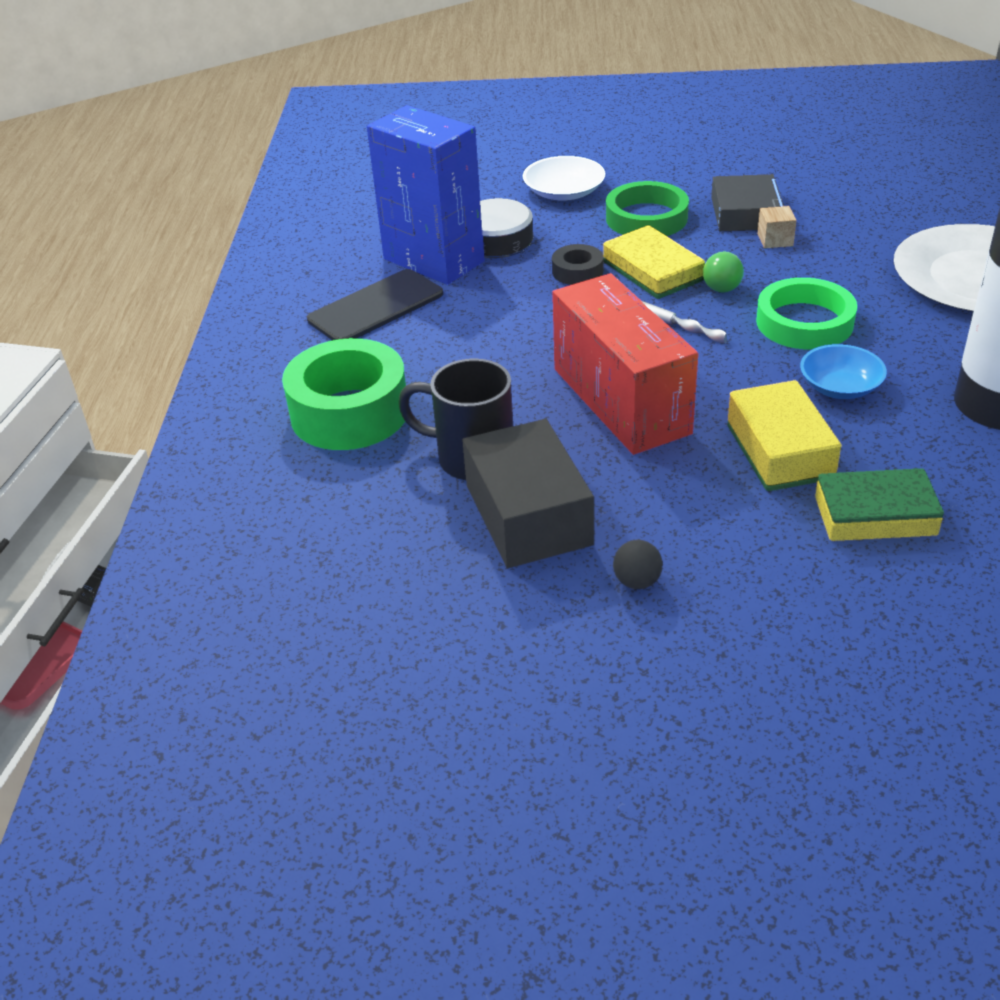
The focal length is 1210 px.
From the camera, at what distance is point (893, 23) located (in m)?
4.012

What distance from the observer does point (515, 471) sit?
3.310 ft

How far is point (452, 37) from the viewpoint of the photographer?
4.118m

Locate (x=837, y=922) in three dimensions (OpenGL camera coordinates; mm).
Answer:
(210, -263, -751)

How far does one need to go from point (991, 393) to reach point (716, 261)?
1.071 ft

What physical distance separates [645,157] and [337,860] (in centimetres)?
106.0

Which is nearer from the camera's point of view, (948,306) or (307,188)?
(948,306)

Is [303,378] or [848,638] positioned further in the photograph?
[303,378]

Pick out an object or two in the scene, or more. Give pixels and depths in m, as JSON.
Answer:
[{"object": "ball", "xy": [723, 272], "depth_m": 1.275}, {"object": "box", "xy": [427, 193], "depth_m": 1.284}]

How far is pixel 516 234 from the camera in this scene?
136.8 centimetres

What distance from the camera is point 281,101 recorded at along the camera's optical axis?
3782 millimetres

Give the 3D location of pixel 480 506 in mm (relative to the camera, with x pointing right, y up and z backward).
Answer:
(-17, -6, -1044)

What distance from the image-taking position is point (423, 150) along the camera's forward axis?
125.2cm

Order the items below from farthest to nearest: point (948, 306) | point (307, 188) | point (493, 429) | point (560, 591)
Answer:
point (307, 188), point (948, 306), point (493, 429), point (560, 591)

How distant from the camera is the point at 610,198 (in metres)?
1.428

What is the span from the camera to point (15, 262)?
309.4 centimetres

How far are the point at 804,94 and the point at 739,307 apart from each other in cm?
56.2

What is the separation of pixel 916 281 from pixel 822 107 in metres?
0.475
